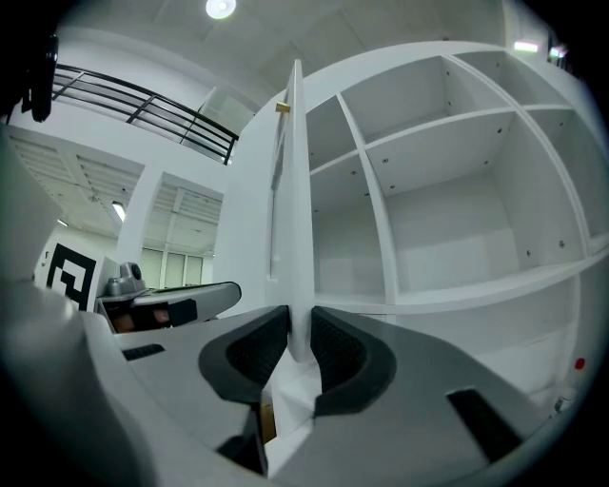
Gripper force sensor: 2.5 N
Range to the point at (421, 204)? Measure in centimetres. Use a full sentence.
Seen from the camera, the point at (421, 204) lies at a depth of 36.5 centimetres.
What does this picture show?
It shows a fisheye view of a gripper holding the edge of a white panel beside an empty white shelving unit.
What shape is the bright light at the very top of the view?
Round
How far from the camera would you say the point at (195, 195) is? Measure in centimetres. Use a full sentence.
In this image, the depth of the point at (195, 195) is roughly 177.1 centimetres.
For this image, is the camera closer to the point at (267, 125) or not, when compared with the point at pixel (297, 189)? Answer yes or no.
no
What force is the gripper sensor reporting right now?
2.5 N
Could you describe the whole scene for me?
A gripper with dark padded fingers is closed around the edge of a thin white panel, in front of a white unit with empty compartments. To the left there is an upper level with a black railing, openings into another area, and a black-and-white square marker. The room is mostly white, with bright lights overhead.
